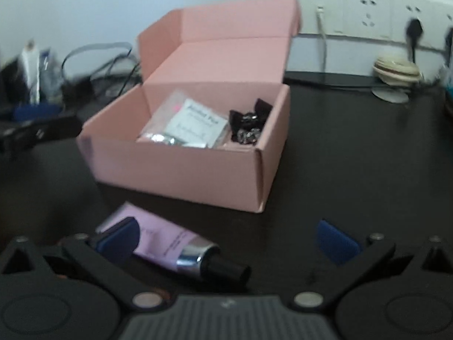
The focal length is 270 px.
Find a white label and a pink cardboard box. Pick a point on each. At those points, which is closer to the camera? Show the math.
White label: at (197, 125), depth: about 26.6 cm
Pink cardboard box: at (225, 54), depth: about 31.5 cm
Depths: 26.6 < 31.5
Closer: white label
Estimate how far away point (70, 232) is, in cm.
19.8
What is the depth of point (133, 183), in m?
0.230
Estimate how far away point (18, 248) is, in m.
0.066
